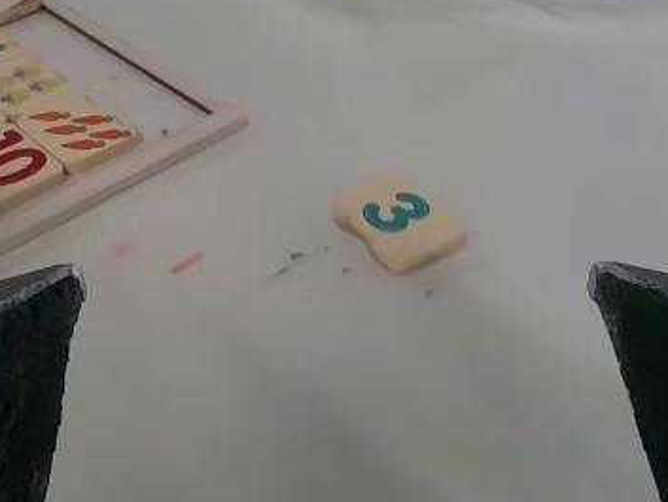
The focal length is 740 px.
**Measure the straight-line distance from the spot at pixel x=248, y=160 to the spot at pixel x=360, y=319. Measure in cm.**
~7.5 cm.

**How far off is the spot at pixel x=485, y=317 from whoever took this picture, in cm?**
~20.2 cm.

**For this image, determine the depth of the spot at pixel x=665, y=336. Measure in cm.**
~8.9 cm.

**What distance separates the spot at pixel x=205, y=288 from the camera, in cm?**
~20.1 cm.

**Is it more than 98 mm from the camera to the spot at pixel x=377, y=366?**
Yes.

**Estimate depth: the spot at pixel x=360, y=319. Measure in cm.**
~19.8 cm.

